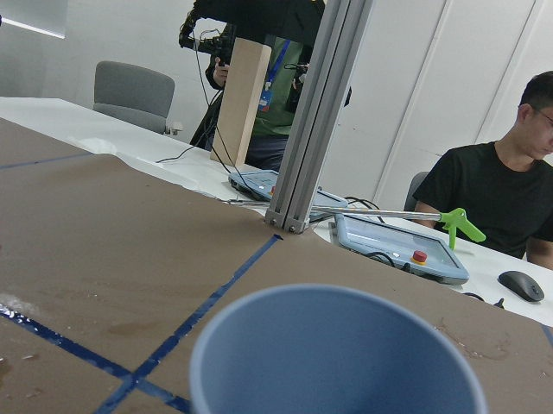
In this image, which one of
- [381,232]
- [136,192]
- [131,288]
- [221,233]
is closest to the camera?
[131,288]

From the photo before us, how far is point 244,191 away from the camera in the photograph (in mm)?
1082

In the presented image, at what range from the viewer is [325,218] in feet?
3.36

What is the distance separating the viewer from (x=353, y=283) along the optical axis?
534 millimetres

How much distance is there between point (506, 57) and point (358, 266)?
2116mm

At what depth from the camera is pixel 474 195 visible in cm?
137.3

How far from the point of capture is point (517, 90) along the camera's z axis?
2.17 metres

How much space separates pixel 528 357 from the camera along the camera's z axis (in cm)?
47.6

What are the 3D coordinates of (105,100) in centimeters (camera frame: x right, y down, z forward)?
(-98.9, -60.7, 230.0)

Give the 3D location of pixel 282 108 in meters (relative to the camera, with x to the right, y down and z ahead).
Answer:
(0.022, -0.390, 1.598)

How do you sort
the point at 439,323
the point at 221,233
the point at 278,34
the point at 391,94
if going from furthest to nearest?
1. the point at 391,94
2. the point at 278,34
3. the point at 221,233
4. the point at 439,323

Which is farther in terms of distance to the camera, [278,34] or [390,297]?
[278,34]

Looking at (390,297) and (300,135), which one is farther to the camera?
(300,135)

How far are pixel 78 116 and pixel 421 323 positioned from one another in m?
1.50

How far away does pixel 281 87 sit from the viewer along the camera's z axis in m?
1.60

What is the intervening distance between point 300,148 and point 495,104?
6.758 ft

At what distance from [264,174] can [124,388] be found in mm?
960

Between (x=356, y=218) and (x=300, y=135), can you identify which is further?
(x=356, y=218)

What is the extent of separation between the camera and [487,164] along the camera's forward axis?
139.1 centimetres

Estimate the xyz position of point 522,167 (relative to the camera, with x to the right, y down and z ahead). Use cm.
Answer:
(84.3, -13.1, 137.5)

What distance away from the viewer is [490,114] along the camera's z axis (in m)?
2.23

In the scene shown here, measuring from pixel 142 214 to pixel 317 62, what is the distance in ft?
1.06

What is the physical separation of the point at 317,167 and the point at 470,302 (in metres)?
0.29
